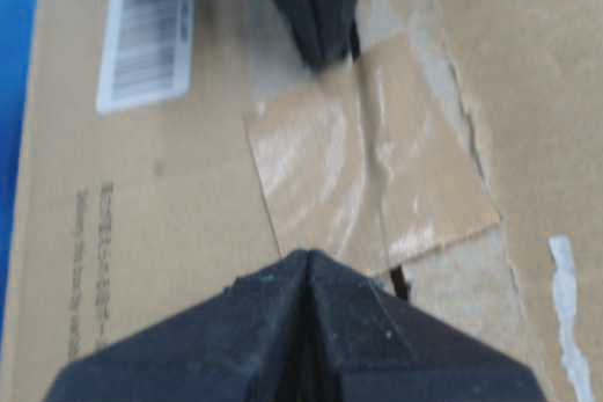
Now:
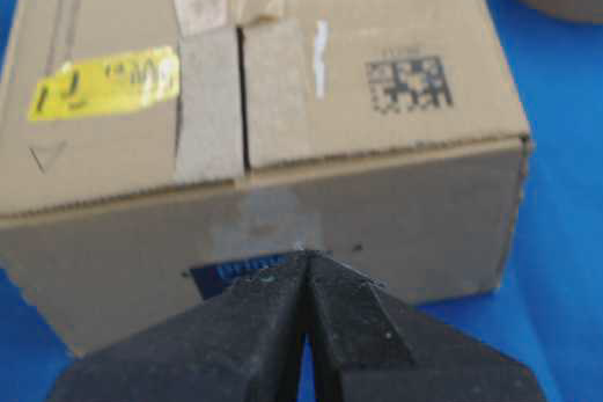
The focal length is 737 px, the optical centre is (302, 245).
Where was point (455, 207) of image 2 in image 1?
out of view
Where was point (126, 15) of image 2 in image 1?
[176, 232]
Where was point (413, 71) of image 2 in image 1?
out of view
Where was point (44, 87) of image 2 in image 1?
out of view
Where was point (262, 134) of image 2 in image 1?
out of view
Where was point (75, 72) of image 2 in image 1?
hidden
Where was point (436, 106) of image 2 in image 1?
out of view
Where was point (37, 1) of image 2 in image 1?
[33, 199]
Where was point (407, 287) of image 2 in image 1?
out of view
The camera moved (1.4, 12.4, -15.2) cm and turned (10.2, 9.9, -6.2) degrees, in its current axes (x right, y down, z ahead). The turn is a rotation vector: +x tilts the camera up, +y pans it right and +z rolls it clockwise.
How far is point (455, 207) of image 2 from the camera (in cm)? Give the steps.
Same point in image 1: out of view, so can't triangulate
Depth: about 28.4 cm
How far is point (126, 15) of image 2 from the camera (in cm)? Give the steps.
Same point in image 1: (176, 232)
Lens distortion: small
Corrected for the turn = (176, 232) rotated by (-10.2, -9.9, 6.2) degrees = (32, 345)
Parallax in y = 345 - 15 = 330 px
Pixels from centre = 345 - 245 = 100 px
Depth = (focal length * move down - pixels from centre * move ahead) / parallax = (737 * 12.4 - 100 * (-15.2)) / 330 = (9138.8 - (-1520)) / 330 = 10658.8 / 330 = 32.3 cm
